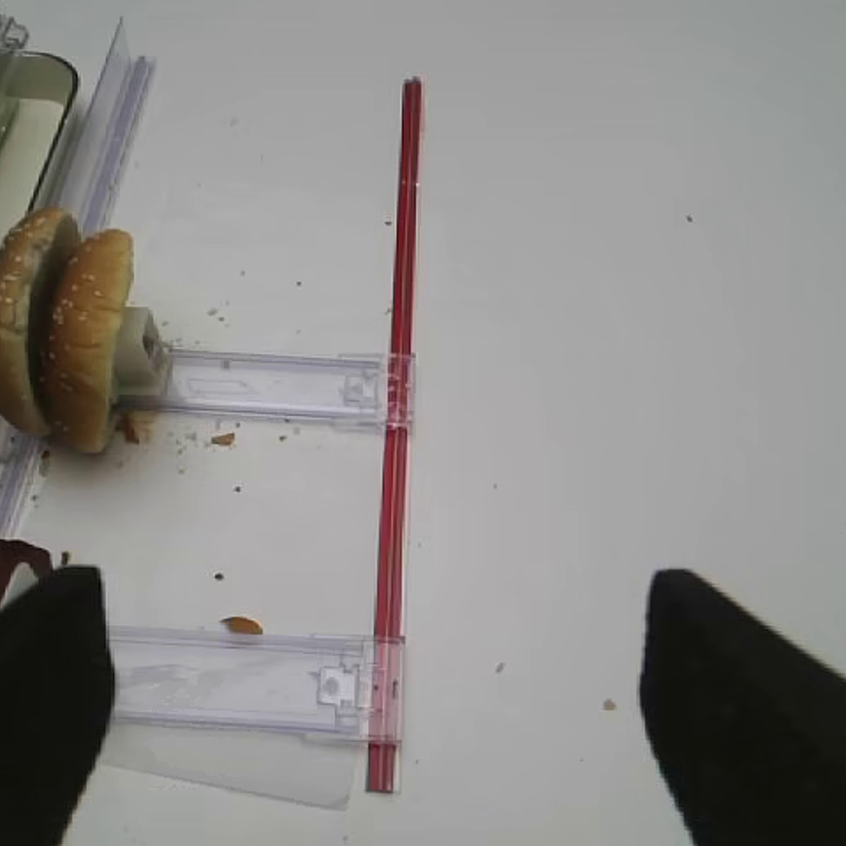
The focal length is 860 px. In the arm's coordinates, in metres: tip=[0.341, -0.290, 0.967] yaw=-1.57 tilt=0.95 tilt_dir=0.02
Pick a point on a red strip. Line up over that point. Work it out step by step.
Red strip: pixel (395, 467)
Where the gripper would land: (383, 831)
Gap right in the picture ≈ 0.005 m
Gap up in the picture ≈ 0.144 m
Picture right, in the arm's axes = (cos(yaw), sin(yaw)) = (cos(-1.57), sin(-1.57)) = (0.001, -1.000)
Picture up, in the arm's axes = (-sin(yaw), cos(yaw)) = (1.000, 0.001)
Move = gap right × picture right + gap up × picture up = 0.005 × (0.001, -1.000) + 0.144 × (1.000, 0.001) = (0.144, -0.005) m
Target = tip + move = (0.341, -0.290) + (0.144, -0.005) = (0.485, -0.295) m
Distance to move = √(0.144² + (-0.005)²) = 0.144 m
Lined up before the move (within 0.02 m)? 0.144 ≥ 0.02, so no
